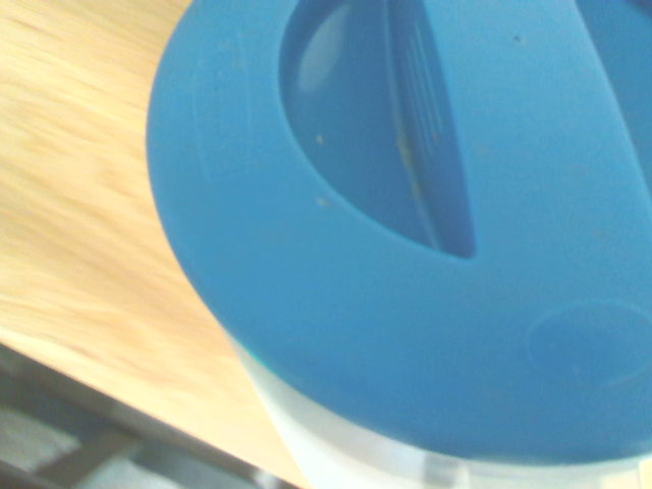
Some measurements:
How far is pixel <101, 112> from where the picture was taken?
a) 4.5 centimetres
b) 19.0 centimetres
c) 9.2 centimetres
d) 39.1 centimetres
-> d) 39.1 centimetres
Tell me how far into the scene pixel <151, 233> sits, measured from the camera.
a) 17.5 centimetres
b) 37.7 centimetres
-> b) 37.7 centimetres
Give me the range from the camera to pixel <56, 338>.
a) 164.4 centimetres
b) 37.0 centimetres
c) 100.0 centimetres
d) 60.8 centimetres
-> b) 37.0 centimetres
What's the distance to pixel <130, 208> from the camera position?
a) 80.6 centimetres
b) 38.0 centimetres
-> b) 38.0 centimetres
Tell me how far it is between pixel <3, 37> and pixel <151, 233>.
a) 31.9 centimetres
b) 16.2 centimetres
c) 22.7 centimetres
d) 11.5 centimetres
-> b) 16.2 centimetres
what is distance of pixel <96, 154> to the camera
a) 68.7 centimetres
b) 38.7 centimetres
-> b) 38.7 centimetres
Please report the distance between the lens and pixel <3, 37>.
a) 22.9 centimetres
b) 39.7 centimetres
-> b) 39.7 centimetres
